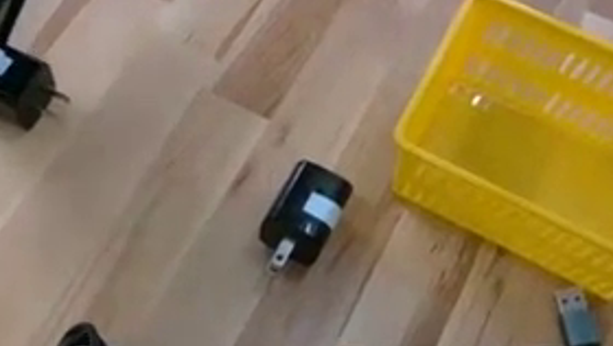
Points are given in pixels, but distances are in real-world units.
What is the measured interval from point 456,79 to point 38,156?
0.248 metres

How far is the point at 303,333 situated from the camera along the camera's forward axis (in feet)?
1.171

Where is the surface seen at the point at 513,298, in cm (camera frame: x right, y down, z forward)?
(10.7, 6.7, 39.1)

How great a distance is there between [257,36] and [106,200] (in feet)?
0.472

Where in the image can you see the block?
(7, 79)

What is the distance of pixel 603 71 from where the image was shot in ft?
1.375

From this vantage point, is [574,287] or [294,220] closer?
[294,220]

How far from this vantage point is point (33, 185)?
1.209ft

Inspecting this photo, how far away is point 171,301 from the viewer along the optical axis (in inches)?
13.83

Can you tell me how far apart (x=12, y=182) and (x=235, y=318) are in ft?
0.465

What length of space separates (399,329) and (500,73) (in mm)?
166

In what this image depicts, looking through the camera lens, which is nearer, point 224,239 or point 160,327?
point 160,327

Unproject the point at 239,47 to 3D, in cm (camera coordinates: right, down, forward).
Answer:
(-4.2, -7.5, 44.1)

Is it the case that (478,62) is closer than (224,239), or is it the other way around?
(224,239)

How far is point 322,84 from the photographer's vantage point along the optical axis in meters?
0.439

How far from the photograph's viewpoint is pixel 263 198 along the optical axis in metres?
0.392

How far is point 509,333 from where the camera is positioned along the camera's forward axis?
0.380 m

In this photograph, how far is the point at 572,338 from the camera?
1.234 ft
